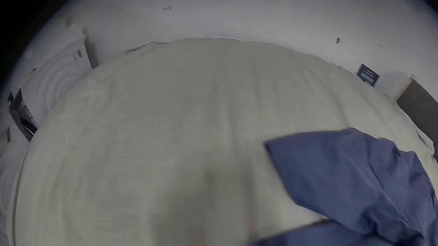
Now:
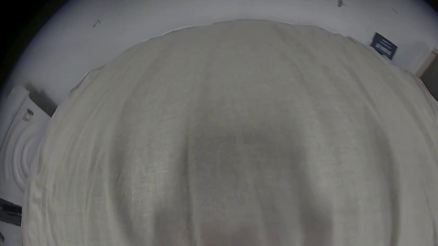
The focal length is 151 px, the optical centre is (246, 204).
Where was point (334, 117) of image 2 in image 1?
[317, 83]
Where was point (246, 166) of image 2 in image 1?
[281, 81]
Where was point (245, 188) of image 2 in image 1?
[281, 84]
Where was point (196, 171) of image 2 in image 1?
[261, 76]
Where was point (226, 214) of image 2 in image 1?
[274, 86]
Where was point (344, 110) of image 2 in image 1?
[322, 84]
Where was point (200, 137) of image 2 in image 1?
[261, 71]
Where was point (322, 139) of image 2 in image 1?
[311, 85]
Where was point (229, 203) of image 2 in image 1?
[275, 85]
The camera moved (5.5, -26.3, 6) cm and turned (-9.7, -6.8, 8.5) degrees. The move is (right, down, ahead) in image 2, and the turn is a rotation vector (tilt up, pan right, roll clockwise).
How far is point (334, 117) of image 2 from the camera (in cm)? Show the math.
Same point in image 1: (317, 83)
Lens distortion: too large to triangulate
Estimated depth ≈ 13.0 cm
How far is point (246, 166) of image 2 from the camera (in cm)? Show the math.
Same point in image 1: (281, 81)
Lens distortion: too large to triangulate
Estimated depth ≈ 11.9 cm
